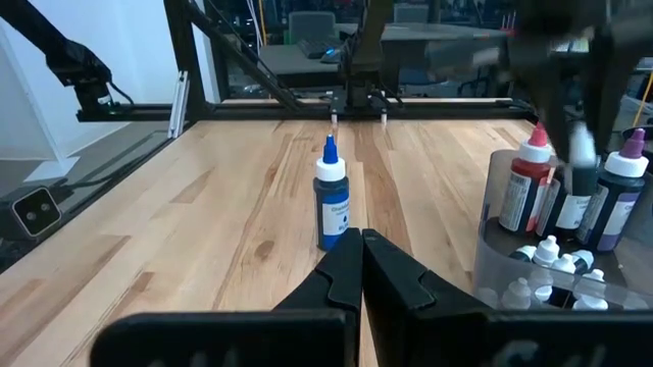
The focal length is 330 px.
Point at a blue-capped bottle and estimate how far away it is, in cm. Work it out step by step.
Position in the image: (330, 181)
Endpoints: (315, 192), (348, 192)
Apparent size = 348 - 315 = 33 px
True size ≈ 3.1 cm
Depth = focal length * true size / apparent size = 330 * 3.1 / 33 = 31.0 cm
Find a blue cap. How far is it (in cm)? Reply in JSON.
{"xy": [330, 158], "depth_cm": 30.2}
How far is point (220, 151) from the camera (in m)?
0.591
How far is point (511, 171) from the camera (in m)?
0.337
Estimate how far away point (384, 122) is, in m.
0.704
